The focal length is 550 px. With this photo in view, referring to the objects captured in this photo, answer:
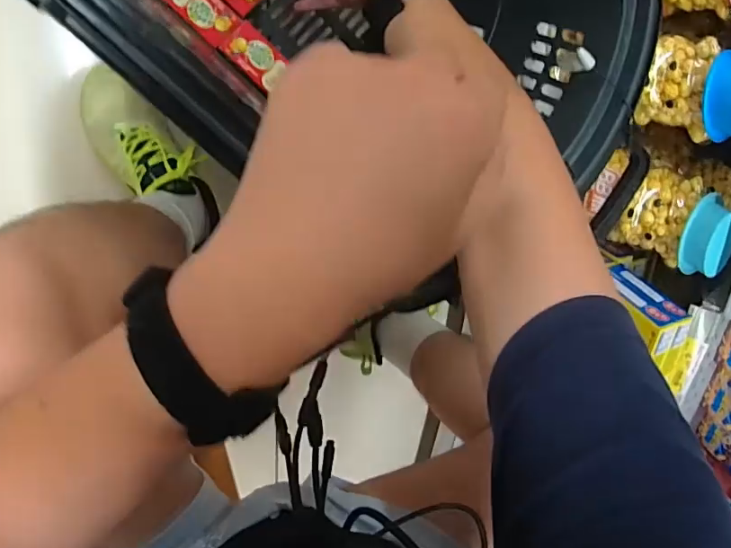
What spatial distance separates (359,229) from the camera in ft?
0.58

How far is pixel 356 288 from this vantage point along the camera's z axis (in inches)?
7.30

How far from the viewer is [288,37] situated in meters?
0.62

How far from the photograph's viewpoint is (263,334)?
0.574 ft

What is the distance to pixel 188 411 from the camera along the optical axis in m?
0.18

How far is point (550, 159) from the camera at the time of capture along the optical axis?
0.30 m

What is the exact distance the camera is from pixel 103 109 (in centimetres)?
58.0
